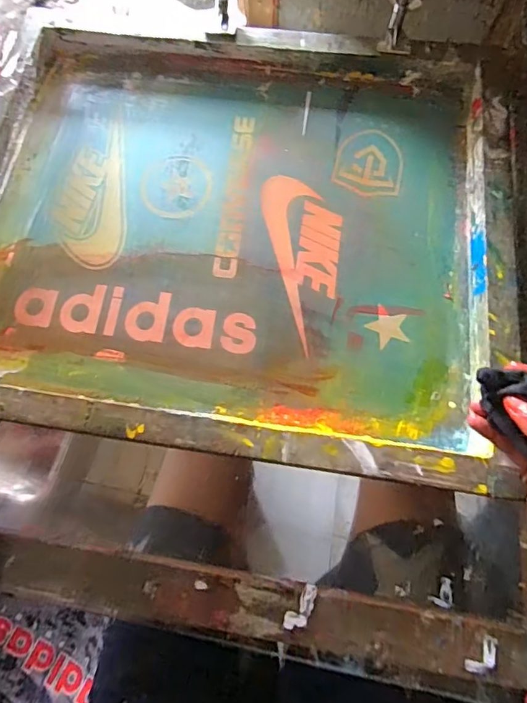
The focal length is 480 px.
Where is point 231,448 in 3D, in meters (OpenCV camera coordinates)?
(-0.027, 0.072, 0.406)

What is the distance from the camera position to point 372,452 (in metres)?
0.405

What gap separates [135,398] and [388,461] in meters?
0.225

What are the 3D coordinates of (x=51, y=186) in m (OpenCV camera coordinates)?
(-0.237, -0.185, 0.501)

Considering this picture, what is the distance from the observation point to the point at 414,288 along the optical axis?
0.470 m

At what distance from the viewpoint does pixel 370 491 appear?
0.533 m

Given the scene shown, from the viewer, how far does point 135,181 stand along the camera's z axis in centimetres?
49.7

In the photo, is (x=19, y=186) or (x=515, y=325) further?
(x=19, y=186)

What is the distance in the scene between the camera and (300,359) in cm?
45.9

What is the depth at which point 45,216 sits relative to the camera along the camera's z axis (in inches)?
19.47

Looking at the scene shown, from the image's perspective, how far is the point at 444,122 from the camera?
1.660 feet

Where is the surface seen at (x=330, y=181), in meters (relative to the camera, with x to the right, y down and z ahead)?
(0.072, -0.186, 0.494)

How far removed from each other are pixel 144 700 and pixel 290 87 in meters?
0.611

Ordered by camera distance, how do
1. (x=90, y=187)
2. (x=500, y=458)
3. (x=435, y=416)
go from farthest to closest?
(x=90, y=187) > (x=435, y=416) > (x=500, y=458)

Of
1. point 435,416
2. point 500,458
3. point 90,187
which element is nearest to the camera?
point 500,458

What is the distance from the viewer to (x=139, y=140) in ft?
1.660

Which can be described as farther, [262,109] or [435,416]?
[262,109]

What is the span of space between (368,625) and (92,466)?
0.746 meters

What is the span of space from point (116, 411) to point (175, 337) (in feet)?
0.290

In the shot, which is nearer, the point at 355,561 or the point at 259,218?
the point at 259,218

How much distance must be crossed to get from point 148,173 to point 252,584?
0.404 metres

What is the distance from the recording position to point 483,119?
469 millimetres

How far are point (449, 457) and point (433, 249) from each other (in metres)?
0.199
